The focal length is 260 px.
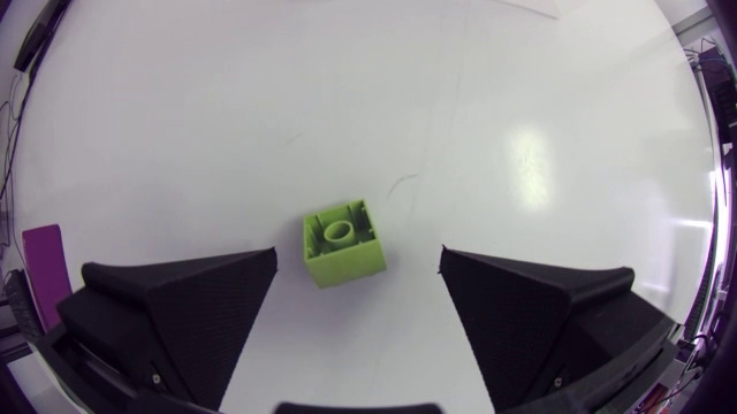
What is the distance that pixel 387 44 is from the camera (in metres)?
0.140

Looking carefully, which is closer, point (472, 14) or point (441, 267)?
point (441, 267)

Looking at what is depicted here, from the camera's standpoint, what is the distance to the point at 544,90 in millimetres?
140

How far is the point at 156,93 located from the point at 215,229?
0.113 metres

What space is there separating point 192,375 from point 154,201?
13.5 cm

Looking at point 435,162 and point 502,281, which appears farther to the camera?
point 435,162

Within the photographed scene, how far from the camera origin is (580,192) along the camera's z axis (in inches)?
5.38

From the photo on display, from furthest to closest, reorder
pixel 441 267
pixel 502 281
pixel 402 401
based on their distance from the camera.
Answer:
1. pixel 402 401
2. pixel 441 267
3. pixel 502 281

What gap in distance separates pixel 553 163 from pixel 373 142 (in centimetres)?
12.1

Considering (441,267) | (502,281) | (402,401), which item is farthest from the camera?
(402,401)

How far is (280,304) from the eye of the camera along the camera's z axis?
13.3 cm

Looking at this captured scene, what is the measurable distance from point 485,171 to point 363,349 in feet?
0.409

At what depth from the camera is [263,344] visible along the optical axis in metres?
0.131

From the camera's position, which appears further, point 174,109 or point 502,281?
point 174,109

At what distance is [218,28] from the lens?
14.1 centimetres

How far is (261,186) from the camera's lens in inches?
5.35

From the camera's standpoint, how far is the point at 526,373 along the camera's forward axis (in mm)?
44

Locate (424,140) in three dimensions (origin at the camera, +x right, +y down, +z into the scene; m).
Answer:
(0.036, -0.025, 0.137)

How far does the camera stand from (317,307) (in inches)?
5.22

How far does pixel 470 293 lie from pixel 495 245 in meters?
0.068

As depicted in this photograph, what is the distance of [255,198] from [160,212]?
7.3cm

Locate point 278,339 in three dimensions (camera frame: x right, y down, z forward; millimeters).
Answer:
(-47, 91, 131)

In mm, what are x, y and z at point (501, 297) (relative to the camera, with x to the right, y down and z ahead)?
(41, 32, 62)
